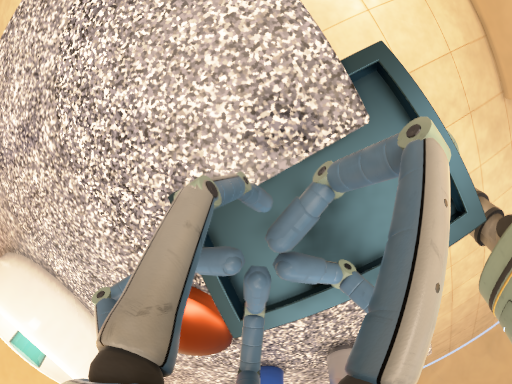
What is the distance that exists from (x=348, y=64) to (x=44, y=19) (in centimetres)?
37.0

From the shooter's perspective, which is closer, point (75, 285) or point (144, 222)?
point (144, 222)

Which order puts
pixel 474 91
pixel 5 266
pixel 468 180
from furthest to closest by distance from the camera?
pixel 474 91 > pixel 5 266 > pixel 468 180

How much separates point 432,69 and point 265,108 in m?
1.21

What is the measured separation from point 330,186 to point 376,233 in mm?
138

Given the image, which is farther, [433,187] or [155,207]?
[155,207]

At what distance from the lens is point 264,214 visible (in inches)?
9.54

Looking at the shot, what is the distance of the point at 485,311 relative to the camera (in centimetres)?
162.0

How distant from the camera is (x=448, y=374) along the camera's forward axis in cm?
178.6

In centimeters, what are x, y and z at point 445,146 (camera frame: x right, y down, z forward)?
(5.8, -1.4, 5.8)

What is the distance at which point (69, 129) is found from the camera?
232 millimetres

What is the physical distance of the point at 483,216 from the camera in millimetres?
152

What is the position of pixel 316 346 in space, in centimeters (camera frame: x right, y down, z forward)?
(10.7, 27.3, 36.4)

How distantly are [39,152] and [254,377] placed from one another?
370mm

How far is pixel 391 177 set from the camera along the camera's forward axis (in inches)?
2.97

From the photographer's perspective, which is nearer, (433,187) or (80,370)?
(433,187)

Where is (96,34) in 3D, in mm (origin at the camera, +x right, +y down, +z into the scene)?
(-171, -169, 185)

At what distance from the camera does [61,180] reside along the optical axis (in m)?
0.26

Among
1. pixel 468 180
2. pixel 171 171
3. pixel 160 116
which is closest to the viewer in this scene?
pixel 468 180

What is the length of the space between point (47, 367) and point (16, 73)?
83.2 cm

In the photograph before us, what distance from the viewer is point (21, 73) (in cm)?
19.9

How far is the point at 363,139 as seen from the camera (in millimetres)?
212

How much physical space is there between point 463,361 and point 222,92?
12.608 ft
